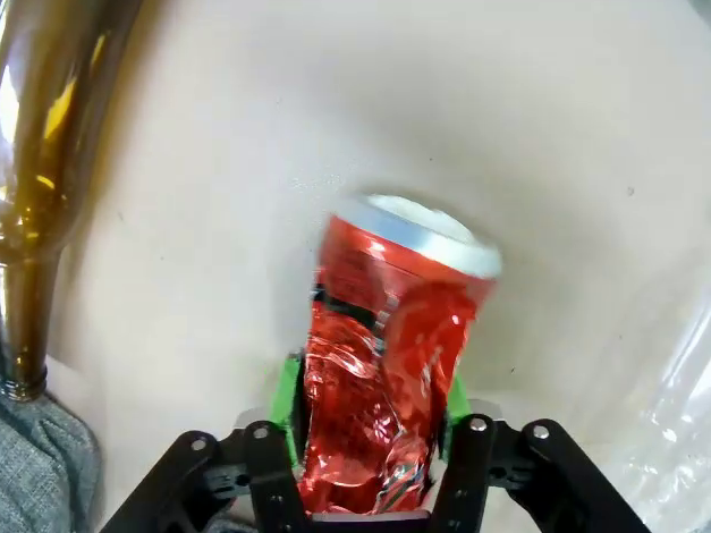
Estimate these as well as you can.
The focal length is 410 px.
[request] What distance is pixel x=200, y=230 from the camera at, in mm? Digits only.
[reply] 142
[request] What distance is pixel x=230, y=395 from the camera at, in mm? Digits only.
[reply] 163
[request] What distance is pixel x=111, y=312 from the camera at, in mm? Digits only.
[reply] 154
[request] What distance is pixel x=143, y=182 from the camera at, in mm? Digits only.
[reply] 138
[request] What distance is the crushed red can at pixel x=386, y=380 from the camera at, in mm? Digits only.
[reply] 121
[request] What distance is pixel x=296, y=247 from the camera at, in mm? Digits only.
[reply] 143
